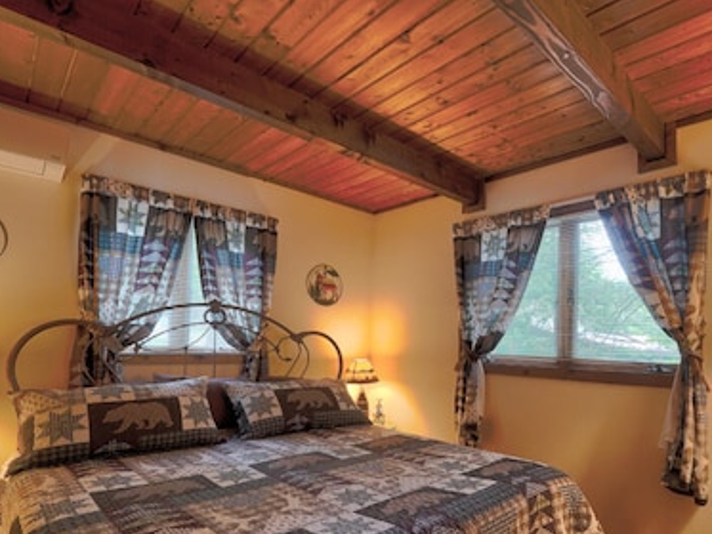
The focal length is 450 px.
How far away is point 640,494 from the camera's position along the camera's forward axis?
85.5 inches

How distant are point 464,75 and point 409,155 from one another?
0.80 m

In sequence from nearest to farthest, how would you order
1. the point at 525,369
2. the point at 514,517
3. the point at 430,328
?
the point at 514,517, the point at 525,369, the point at 430,328

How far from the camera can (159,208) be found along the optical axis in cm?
305

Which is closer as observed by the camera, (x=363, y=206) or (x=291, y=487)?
(x=291, y=487)

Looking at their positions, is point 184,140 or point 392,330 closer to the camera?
point 184,140

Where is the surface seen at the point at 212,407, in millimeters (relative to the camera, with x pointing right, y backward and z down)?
(-793, -2634, 824)

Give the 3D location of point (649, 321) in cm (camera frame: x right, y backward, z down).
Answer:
(168, -232, 31)

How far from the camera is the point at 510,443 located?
284 cm

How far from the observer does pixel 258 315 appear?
329cm

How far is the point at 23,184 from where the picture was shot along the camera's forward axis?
2.76 meters

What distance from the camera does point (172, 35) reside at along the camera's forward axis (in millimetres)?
2048

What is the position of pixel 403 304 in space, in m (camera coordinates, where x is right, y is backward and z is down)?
(0.44, -3.79, 0.34)

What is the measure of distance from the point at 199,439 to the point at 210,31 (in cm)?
184

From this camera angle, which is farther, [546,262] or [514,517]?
[546,262]

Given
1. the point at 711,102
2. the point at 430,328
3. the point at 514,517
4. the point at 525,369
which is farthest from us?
the point at 430,328

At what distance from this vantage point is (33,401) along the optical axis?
2.17 m

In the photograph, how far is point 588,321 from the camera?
2.60 m

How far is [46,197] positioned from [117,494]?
188 centimetres

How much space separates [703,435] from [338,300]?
8.96ft

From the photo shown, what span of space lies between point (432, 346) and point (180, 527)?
2437 mm

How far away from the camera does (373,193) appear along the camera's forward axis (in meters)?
3.76

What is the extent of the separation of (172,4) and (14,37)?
78 centimetres
